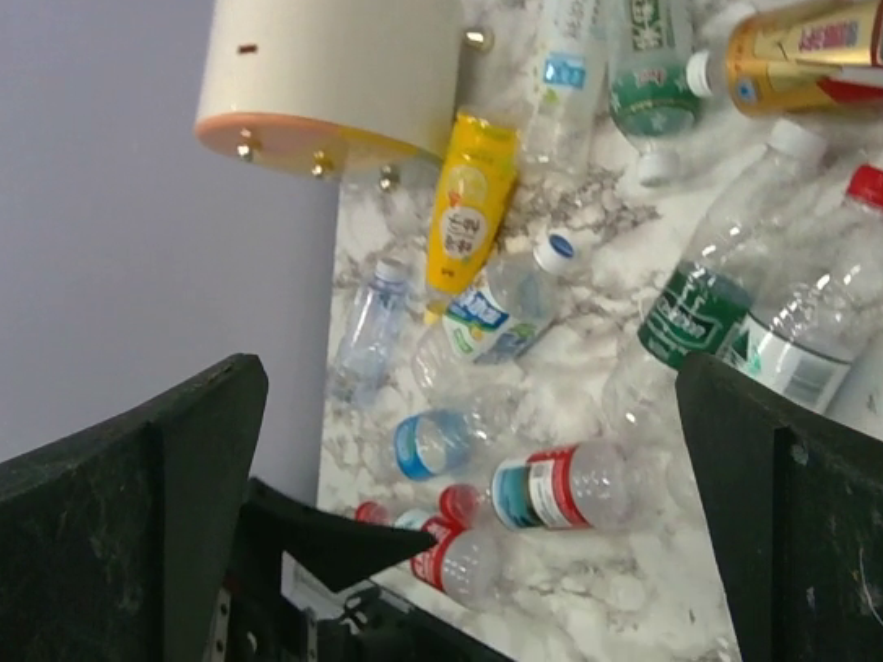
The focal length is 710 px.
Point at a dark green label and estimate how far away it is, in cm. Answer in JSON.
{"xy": [703, 303], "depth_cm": 43.1}
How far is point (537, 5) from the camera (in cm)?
68.0
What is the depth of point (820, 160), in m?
0.434
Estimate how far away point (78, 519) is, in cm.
8.3
